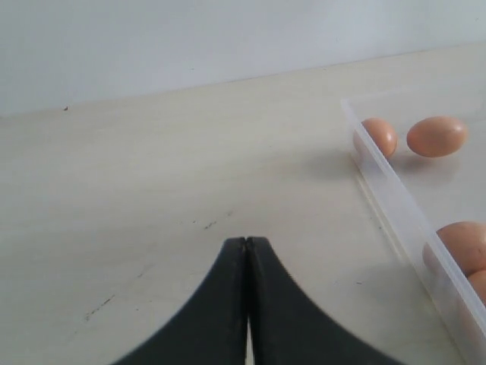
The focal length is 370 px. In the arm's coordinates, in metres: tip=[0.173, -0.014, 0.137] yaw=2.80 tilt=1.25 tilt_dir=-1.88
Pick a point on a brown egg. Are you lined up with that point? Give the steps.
Brown egg: pixel (437, 136)
Going straight down, the gripper lands: below the image
Error right in the image ≈ 0.185 m
Error up in the image ≈ 0.241 m
Image right, in the arm's axes = (cos(yaw), sin(yaw)) = (cos(2.80), sin(2.80)) = (-0.942, 0.335)
Image up, in the arm's axes = (-sin(yaw), cos(yaw)) = (-0.335, -0.942)
Move = error right × image right + error up × image up = 0.185 × (-0.942, 0.335) + 0.241 × (-0.335, -0.942) = (-0.255, -0.165) m
New position = tip + move = (0.173, -0.014) + (-0.255, -0.165) = (-0.082, -0.179) m
Length of the move = √((-0.255)² + (-0.165)²) = 0.304 m
Lined up (within 0.02 m)? 0.304 ≥ 0.02, so no
